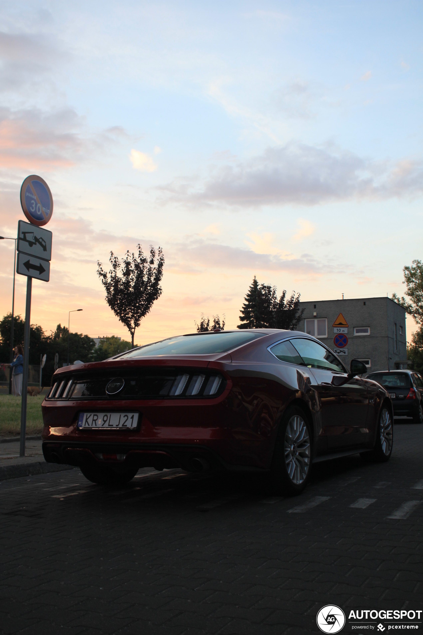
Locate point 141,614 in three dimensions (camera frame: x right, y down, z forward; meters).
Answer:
(-0.30, 1.30, 2.71)

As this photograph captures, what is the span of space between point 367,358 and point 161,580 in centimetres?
4350

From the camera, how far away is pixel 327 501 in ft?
16.9

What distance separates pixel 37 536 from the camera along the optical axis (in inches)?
162

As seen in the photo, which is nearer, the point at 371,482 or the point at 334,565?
the point at 334,565

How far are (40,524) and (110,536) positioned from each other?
0.71 m

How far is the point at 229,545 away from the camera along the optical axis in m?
3.78

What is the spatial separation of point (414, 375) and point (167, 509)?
15289mm

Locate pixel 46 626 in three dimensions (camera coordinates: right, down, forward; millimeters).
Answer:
(-697, 1300, 2605)

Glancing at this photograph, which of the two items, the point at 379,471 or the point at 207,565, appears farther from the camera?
the point at 379,471

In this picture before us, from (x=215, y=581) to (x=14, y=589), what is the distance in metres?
1.00

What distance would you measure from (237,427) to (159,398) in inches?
25.0

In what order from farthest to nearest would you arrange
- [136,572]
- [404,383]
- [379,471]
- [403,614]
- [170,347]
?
1. [404,383]
2. [379,471]
3. [170,347]
4. [136,572]
5. [403,614]

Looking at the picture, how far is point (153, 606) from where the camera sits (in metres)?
2.79

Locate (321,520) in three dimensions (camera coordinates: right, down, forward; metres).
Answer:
(0.79, 1.46, 4.45)

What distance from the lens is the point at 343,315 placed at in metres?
46.2

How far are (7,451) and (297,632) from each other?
6530 mm

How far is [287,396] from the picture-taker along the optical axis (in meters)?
5.28

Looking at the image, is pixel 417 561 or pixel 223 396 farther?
pixel 223 396

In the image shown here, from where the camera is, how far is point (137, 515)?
471 centimetres

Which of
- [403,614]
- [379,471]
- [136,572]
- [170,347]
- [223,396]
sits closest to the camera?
[403,614]

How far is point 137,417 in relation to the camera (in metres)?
4.75

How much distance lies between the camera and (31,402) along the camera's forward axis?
17.0m
